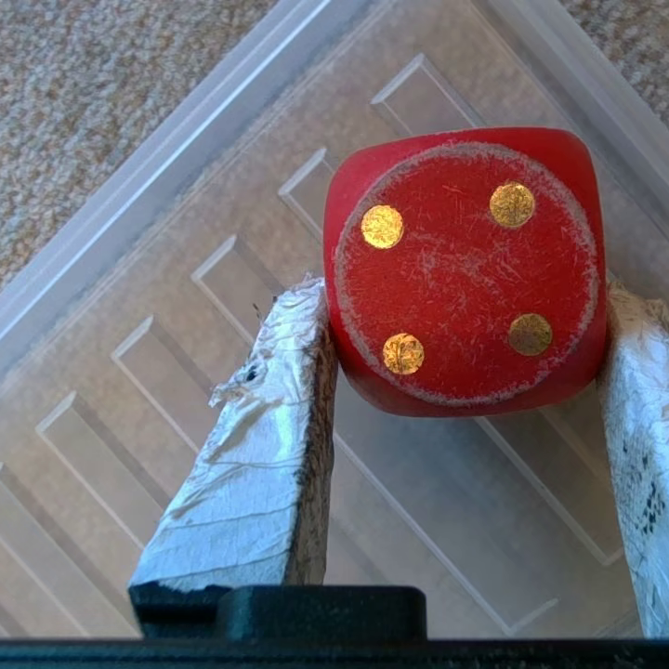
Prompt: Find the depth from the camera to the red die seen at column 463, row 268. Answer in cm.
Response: 11.1 centimetres.

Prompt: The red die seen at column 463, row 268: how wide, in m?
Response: 0.053 metres.

